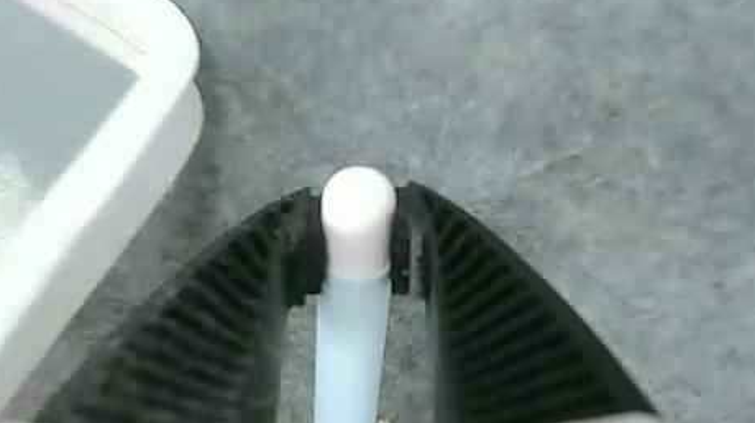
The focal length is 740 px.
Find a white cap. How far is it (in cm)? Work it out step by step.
Position in the image: (358, 217)
Opposite edges: (358, 168), (358, 276)
Size in pixels = 276 - 168 = 108 px
True size ≈ 1.9 cm
Depth = focal length * true size / size in pixels = 740 * 1.9 / 108 = 13.0 cm
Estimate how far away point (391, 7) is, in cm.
18.6
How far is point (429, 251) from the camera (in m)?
0.12
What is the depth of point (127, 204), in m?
0.18
